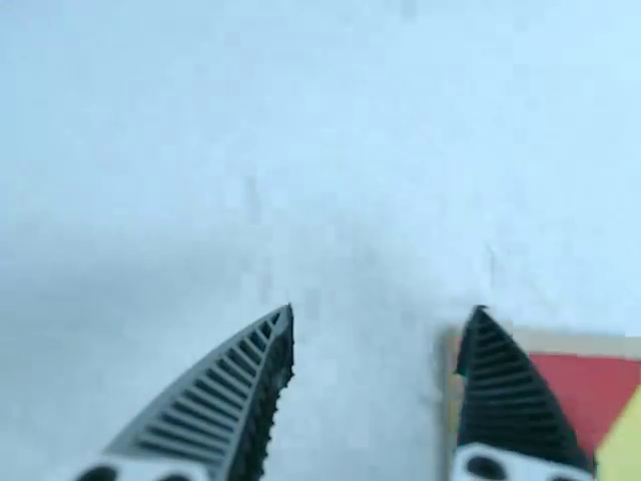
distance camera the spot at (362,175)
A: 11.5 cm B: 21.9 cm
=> B
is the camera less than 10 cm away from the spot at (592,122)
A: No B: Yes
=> A
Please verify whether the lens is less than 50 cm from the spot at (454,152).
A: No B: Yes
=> B
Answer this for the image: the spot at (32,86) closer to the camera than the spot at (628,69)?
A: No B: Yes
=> B
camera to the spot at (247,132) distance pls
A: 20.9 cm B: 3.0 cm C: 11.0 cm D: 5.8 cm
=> A
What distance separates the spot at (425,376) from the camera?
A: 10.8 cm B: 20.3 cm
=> B
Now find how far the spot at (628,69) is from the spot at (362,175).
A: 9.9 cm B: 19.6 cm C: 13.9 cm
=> B
